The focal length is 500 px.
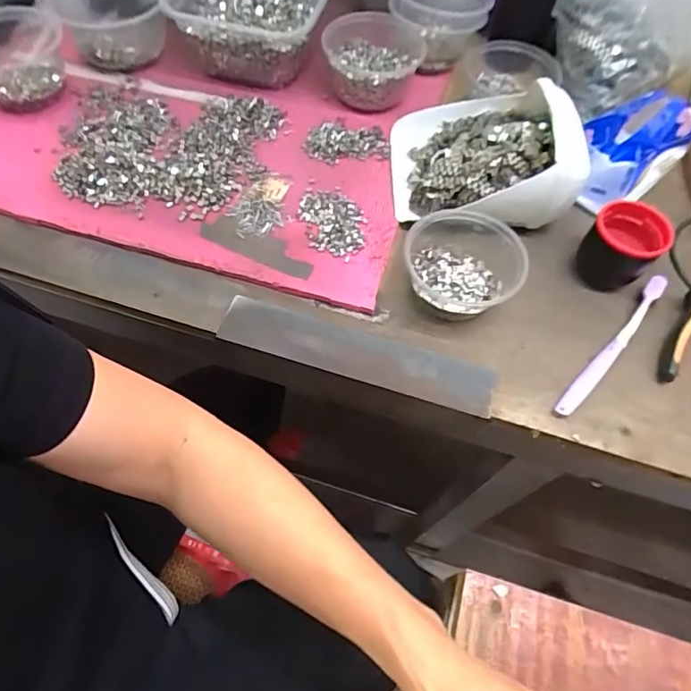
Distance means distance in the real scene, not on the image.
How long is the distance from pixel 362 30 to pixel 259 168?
0.21 m

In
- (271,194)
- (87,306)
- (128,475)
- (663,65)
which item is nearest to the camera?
(128,475)

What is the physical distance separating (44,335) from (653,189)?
2.018 feet

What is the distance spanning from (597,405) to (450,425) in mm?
124

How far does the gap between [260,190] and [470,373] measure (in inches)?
11.14

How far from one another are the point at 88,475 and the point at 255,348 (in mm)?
179

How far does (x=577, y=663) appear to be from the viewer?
0.37 meters

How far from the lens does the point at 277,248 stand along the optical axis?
49.6cm

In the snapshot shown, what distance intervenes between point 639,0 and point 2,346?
2.251 ft

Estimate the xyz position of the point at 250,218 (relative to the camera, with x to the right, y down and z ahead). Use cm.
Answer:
(-9.5, -12.6, 50.2)

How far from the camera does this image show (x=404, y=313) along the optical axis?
0.48 m

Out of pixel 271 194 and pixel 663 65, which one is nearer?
pixel 271 194

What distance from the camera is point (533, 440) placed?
0.44 meters

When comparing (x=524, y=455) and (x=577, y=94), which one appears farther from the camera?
(x=577, y=94)

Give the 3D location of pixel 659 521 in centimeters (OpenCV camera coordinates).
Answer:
(66.6, 37.7, 107.9)

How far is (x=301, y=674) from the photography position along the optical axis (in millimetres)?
397

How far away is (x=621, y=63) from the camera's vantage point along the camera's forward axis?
587 millimetres

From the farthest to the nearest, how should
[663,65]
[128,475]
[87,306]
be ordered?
[663,65] → [87,306] → [128,475]

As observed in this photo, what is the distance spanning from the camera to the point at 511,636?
14.92 inches

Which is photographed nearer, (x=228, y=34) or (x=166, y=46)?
(x=228, y=34)

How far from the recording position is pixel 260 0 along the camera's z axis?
2.052 feet

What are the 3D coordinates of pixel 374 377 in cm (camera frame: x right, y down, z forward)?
(2.5, 2.9, 43.4)

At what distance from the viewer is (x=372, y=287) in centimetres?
48.1
